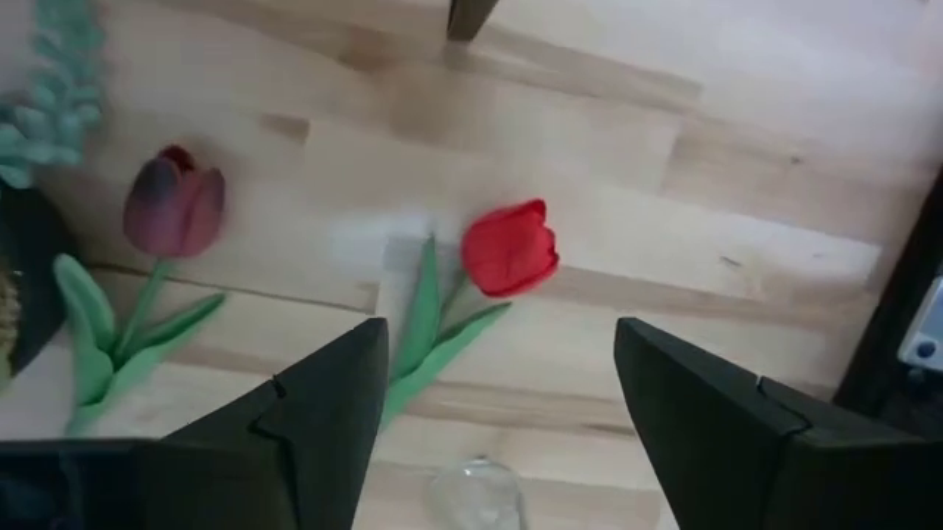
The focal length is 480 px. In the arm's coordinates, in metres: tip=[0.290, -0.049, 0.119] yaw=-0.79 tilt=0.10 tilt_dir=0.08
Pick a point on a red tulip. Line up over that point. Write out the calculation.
Red tulip: pixel (509, 251)
Going straight down, the gripper lands at: (474, 229)
Gap right in the image ≈ 0.014 m
Gap up in the image ≈ -0.007 m
Image right, in the arm's axes = (cos(yaw), sin(yaw)) = (cos(-0.79), sin(-0.79)) = (0.704, -0.710)
Image up, in the arm's axes = (-sin(yaw), cos(yaw)) = (0.710, 0.704)
Move = gap right × image right + gap up × image up = 0.014 × (0.704, -0.710) + (-0.007) × (0.710, 0.704) = (0.005, -0.015) m
Target = tip + move = (0.290, -0.049) + (0.005, -0.015) = (0.295, -0.064) m
Length of the move = √(0.005² + (-0.015)²) = 0.016 m
Lined up to begin with (within 0.02 m)? 0.016 < 0.02, so yes
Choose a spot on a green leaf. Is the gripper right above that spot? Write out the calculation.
Green leaf: pixel (420, 329)
Going straight down, the gripper lands at: (474, 229)
Gap right in the image ≈ -0.027 m
Gap up in the image ≈ -0.054 m
Image right, in the arm's axes = (cos(yaw), sin(yaw)) = (cos(-0.79), sin(-0.79)) = (0.704, -0.710)
Image up, in the arm's axes = (-sin(yaw), cos(yaw)) = (0.710, 0.704)
Move = gap right × image right + gap up × image up = -0.027 × (0.704, -0.710) + (-0.054) × (0.710, 0.704) = (-0.057, -0.019) m
Target = tip + move = (0.290, -0.049) + (-0.057, -0.019) = (0.233, -0.068) m
Length of the move = √((-0.057)² + (-0.019)²) = 0.060 m
Lined up (within 0.02 m)? 0.060 ≥ 0.02, so no
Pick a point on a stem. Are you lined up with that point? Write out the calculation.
Stem: pixel (158, 271)
Going straight down, the gripper lands at: (474, 229)
Gap right in the image ≈ -0.151 m
Gap up in the image ≈ -0.020 m
Image right, in the arm's axes = (cos(yaw), sin(yaw)) = (cos(-0.79), sin(-0.79)) = (0.704, -0.710)
Image up, in the arm's axes = (-sin(yaw), cos(yaw)) = (0.710, 0.704)
Move = gap right × image right + gap up × image up = -0.151 × (0.704, -0.710) + (-0.020) × (0.710, 0.704) = (-0.121, 0.093) m
Target = tip + move = (0.290, -0.049) + (-0.121, 0.093) = (0.169, 0.044) m
Length of the move = √((-0.121)² + 0.093²) = 0.153 m
Lined up (within 0.02 m)? 0.153 ≥ 0.02, so no
